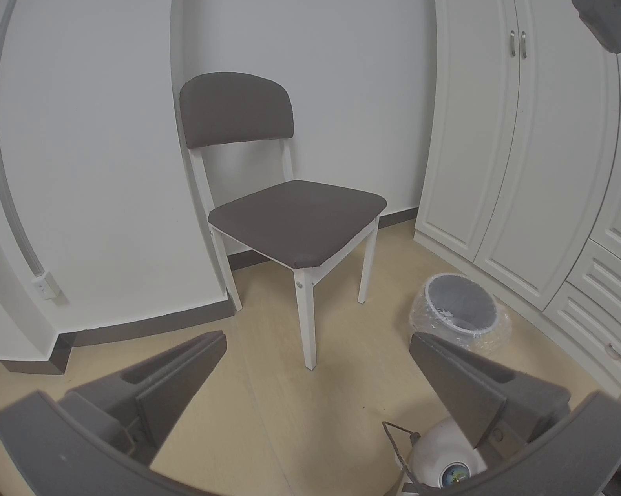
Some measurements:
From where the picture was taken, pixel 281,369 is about 57.6 centimetres away.
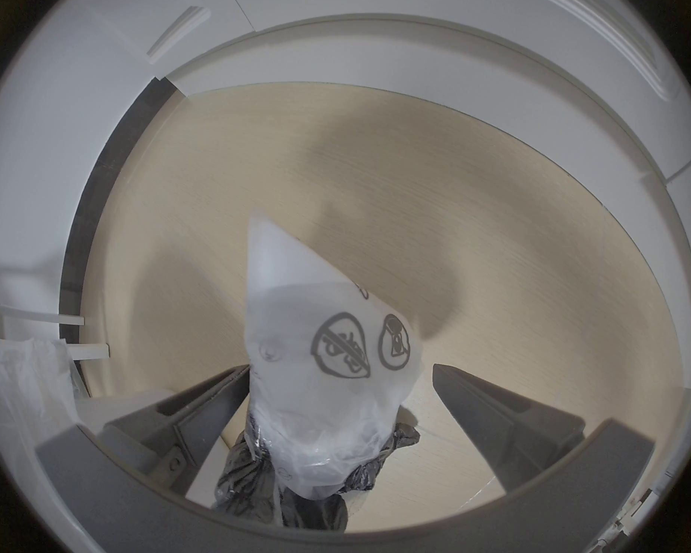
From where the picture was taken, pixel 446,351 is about 11.8 centimetres away.
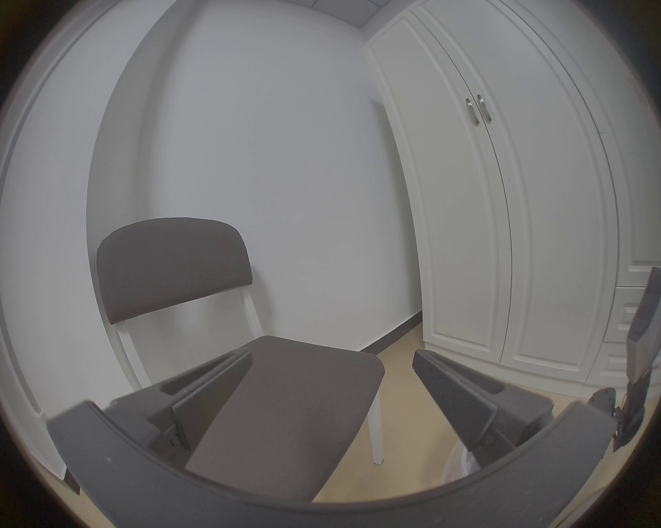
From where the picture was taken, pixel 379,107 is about 95.5 centimetres away.
